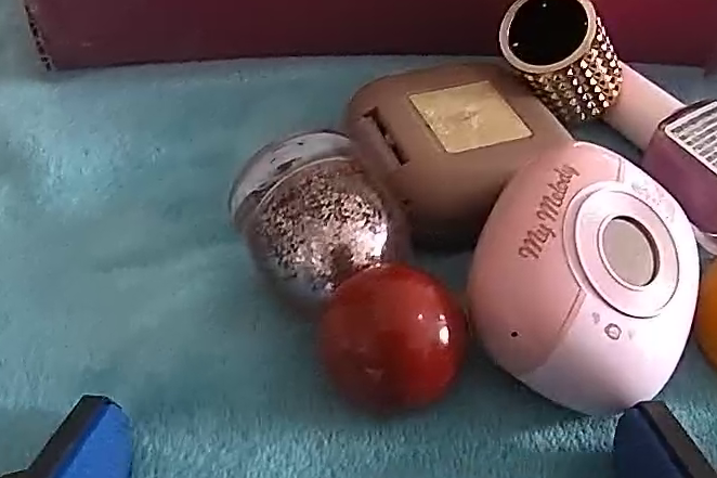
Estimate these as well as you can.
In real life, the bigger of the pink speaker @ (587, 282) and the red ball @ (394, 336) is the pink speaker.
If the robot picked up the glitter globe @ (318, 228), it would carry it to the brown case @ (452, 157) by moving it to the right in the frame.
toward the red ball @ (394, 336), the camera-relative depth direction for the cardboard tray @ (268, 27): closer
To be horizontally centred in the photo, the pink speaker @ (587, 282) would need to move left.
Pushing the pink speaker @ (587, 282) to the cardboard tray @ (268, 27) moves it, in depth from the camera, farther
Which way the cardboard tray @ (268, 27) moves to reach the studded gold tube @ (565, 54), left or right in the image: right.
Camera depth of the glitter globe @ (318, 228) relative to the cardboard tray @ (268, 27): closer.
Looking at the image, the studded gold tube @ (565, 54) is positioned relative to the glitter globe @ (318, 228) in this vertical direction: up.
